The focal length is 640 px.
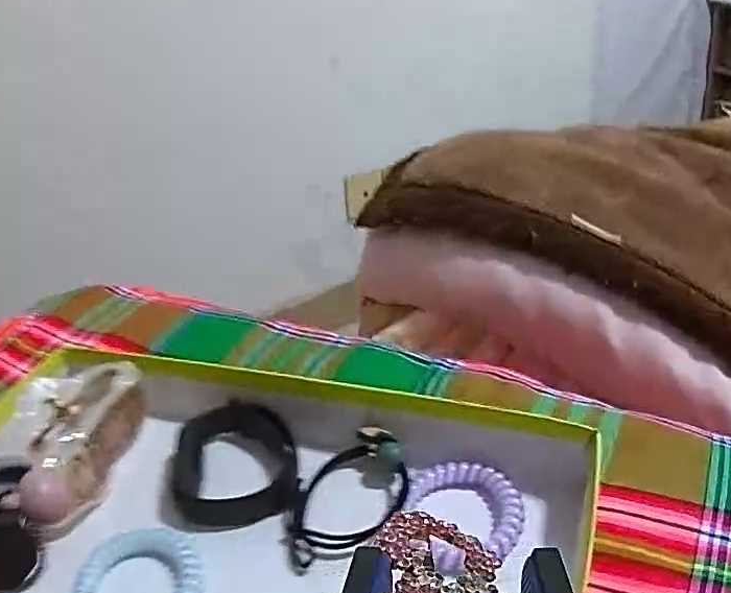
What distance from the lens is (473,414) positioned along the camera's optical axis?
0.246m

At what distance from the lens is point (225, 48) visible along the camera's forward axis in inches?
39.38

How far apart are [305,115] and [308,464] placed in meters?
0.966

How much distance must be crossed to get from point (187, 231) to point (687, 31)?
170.8 cm

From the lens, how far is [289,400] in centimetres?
27.8

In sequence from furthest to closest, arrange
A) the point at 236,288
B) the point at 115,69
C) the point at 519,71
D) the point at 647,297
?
the point at 519,71
the point at 236,288
the point at 115,69
the point at 647,297

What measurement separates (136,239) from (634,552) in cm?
96.3

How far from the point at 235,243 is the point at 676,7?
5.123 ft

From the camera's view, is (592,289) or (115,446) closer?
(115,446)

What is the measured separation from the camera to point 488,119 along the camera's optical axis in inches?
56.08

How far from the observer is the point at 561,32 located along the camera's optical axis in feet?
4.806

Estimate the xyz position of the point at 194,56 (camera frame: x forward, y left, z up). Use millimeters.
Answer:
(974, 282, 395)

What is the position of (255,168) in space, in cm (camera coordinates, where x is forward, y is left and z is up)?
(111.7, 19.7, 22.9)

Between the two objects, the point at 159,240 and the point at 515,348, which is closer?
the point at 515,348

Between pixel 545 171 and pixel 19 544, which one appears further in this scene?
pixel 545 171

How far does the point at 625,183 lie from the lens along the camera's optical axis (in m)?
0.484

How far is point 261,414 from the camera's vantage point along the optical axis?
27.9cm

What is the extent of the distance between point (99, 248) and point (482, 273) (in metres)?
0.744

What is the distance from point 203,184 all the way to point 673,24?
60.99 inches

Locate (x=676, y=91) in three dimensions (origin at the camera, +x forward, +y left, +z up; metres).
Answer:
(1.877, -0.988, 0.718)

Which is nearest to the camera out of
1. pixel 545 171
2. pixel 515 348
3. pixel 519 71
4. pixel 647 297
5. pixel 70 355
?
pixel 70 355

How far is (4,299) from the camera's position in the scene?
0.904 metres

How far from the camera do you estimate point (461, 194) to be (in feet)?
1.626
